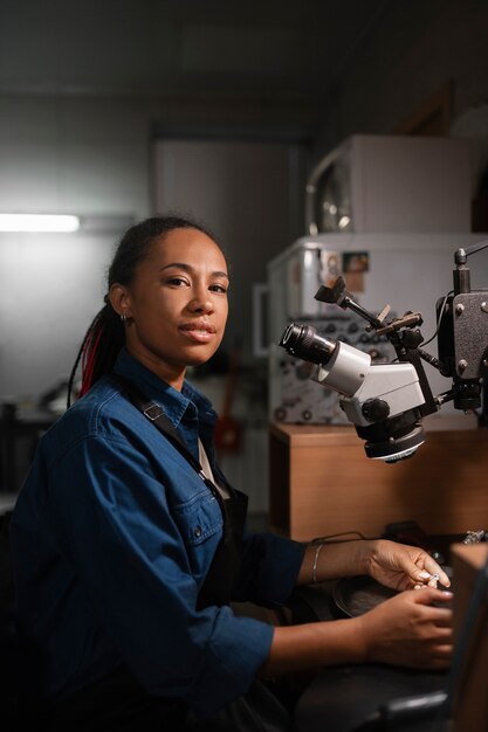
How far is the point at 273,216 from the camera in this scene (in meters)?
4.16

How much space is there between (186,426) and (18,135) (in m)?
3.50

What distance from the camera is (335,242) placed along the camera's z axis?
5.99 ft

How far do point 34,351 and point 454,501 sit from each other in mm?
3125

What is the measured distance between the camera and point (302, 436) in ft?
4.66

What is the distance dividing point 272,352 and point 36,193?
232 cm

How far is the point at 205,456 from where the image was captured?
117 centimetres

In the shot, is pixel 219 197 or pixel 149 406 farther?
pixel 219 197

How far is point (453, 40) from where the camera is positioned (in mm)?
2273

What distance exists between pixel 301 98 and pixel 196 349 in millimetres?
3513

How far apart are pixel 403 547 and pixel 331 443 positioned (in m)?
0.37

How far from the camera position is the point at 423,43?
2594 mm

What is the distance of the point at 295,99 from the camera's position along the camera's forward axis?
4.10 meters

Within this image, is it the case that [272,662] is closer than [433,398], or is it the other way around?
[272,662]

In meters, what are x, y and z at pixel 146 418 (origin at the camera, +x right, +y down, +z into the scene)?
(-0.15, 0.08, 0.99)

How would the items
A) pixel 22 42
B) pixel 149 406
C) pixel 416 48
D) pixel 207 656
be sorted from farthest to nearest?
1. pixel 22 42
2. pixel 416 48
3. pixel 149 406
4. pixel 207 656

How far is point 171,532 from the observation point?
34.5 inches

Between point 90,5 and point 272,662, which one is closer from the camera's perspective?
point 272,662

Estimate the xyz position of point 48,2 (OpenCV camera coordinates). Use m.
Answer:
(-0.88, -1.63, 2.90)

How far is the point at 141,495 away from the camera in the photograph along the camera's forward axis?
857mm

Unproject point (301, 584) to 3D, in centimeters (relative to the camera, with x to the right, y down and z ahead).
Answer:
(10, 39, 116)

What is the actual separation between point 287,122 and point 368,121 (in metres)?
0.96

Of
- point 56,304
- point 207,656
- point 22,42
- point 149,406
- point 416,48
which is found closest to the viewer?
point 207,656
